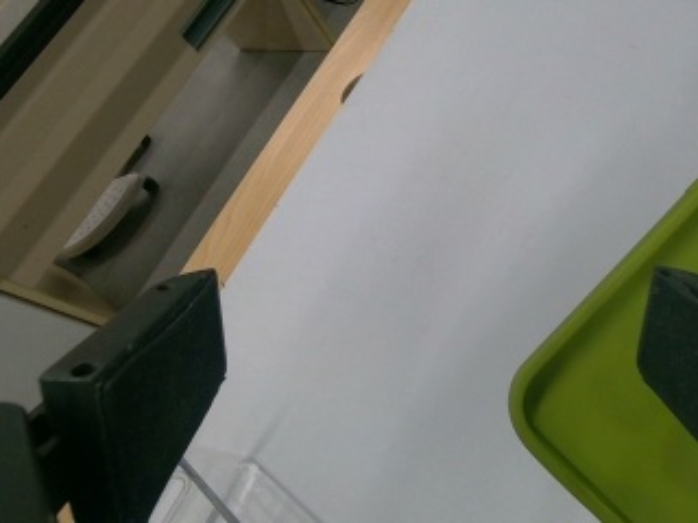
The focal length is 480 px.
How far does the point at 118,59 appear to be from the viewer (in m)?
1.231

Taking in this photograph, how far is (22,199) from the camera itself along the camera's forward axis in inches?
46.77

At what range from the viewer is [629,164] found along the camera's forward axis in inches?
10.25

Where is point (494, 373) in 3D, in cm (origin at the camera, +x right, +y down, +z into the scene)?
(7.8, 6.0, 24.9)

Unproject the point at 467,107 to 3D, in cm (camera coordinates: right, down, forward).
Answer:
(8.9, -11.4, 34.6)

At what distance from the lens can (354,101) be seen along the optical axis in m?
0.419

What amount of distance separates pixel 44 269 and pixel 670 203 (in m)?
1.407

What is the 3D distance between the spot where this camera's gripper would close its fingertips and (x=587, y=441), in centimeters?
6.4

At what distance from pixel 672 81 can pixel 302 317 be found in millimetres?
280

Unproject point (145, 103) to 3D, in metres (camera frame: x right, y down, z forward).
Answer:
(-0.550, -0.429, 1.315)

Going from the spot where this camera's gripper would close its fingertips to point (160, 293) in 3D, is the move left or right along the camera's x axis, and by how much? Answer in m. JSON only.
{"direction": "left", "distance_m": 0.050}

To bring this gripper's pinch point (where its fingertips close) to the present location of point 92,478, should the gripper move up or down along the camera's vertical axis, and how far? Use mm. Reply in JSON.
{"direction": "down", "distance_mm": 21}

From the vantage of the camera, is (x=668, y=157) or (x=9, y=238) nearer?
(x=668, y=157)

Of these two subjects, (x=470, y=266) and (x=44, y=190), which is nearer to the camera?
(x=470, y=266)

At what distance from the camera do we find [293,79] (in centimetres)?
167.7

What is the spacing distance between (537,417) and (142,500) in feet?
0.325

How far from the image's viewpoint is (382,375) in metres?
0.284

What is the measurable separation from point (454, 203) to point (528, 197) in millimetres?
49

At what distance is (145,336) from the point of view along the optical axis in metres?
0.071

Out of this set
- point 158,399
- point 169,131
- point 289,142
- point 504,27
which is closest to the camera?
point 158,399

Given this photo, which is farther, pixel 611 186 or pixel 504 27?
pixel 504 27

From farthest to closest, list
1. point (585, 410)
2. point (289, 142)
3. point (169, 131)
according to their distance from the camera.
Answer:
1. point (169, 131)
2. point (289, 142)
3. point (585, 410)

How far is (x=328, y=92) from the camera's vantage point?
19.10 inches

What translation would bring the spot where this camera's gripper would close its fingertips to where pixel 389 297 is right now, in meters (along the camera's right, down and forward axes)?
(0.009, 0.016, 0.194)

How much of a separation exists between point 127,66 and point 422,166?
118.4cm

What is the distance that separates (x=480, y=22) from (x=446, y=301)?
0.247 meters

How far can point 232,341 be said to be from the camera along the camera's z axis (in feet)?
1.195
